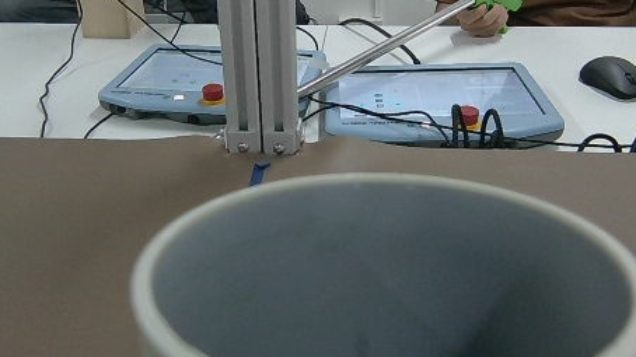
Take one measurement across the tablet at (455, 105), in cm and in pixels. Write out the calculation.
Physical span ≈ 27.6 cm
Endpoints: (341, 105), (552, 105)
Span in pixels = 552 − 341 = 211 px
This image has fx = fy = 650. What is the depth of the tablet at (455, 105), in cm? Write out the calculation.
Depth = focal length × physical span ÷ span in pixels = 650 × 27.6 ÷ 211 = 85.0 cm
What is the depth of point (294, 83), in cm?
56.6
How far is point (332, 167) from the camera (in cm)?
57.0
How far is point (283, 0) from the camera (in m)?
0.526
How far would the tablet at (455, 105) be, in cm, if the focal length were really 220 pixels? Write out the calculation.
Depth = focal length × physical span ÷ span in pixels = 220 × 27.6 ÷ 211 = 28.8 cm
